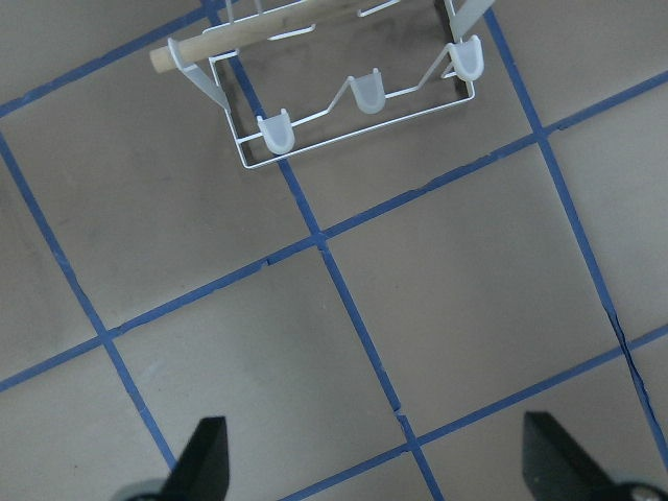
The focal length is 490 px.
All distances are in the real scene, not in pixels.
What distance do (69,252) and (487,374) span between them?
0.439 m

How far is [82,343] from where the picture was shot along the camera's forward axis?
49.0 cm

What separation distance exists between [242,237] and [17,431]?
31.2 centimetres

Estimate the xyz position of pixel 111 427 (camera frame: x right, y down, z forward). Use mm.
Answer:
(-233, 183, 501)

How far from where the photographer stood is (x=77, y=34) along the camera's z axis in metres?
0.456

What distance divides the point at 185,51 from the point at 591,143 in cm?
38.7

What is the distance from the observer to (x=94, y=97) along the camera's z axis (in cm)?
46.2

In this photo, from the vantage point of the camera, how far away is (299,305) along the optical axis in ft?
1.605

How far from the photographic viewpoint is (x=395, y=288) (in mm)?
489

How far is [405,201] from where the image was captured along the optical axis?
479mm

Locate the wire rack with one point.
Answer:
[360, 94]

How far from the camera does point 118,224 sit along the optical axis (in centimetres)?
47.7

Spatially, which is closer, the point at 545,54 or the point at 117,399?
the point at 545,54

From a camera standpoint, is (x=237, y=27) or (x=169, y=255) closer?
(x=237, y=27)

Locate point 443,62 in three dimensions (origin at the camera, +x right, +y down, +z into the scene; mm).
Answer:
(102, -180, 463)

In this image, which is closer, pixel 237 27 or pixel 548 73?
pixel 237 27

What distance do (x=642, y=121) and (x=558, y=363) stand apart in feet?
0.836

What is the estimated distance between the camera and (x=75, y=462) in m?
0.505
